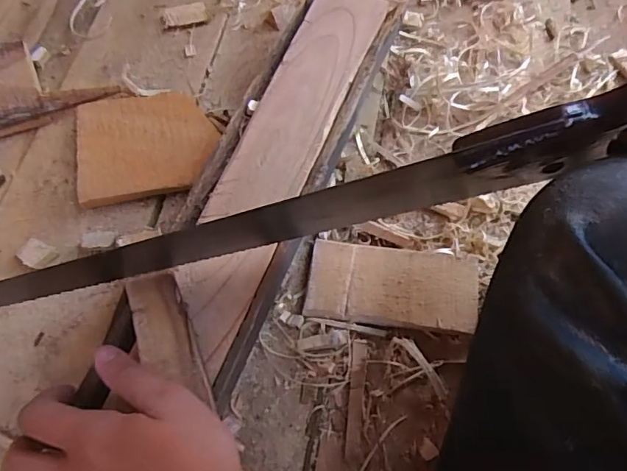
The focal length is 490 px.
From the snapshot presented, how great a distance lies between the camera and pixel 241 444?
340 mm

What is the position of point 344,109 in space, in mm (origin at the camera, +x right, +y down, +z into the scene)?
(24, -98, 381)

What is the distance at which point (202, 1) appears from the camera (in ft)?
1.57

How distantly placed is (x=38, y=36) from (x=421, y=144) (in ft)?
1.23

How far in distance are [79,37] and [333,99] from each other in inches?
10.47

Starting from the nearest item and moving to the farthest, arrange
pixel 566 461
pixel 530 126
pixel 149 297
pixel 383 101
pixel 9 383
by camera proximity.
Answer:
pixel 566 461 → pixel 530 126 → pixel 149 297 → pixel 9 383 → pixel 383 101

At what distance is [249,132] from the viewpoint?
1.211 feet

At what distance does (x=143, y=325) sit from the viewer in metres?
0.30

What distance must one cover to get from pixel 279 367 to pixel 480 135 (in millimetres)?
222

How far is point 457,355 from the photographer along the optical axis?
37.5 centimetres

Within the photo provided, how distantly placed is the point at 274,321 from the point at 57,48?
1.090ft

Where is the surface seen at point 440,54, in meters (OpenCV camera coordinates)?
(0.125, -0.178, 0.480)

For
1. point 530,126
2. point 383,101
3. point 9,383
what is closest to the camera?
point 530,126

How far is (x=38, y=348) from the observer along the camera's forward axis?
0.35 metres

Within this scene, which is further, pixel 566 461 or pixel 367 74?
pixel 367 74

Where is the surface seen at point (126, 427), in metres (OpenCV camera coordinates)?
(-0.094, 0.097, 0.247)

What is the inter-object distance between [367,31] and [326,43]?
3.7 centimetres

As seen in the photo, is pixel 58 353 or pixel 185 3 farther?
pixel 185 3

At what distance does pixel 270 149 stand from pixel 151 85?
0.16 m

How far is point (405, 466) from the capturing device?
34.5 centimetres

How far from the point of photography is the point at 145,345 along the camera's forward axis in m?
0.30

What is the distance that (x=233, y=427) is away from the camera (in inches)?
13.52

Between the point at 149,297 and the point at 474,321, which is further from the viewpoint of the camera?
the point at 474,321
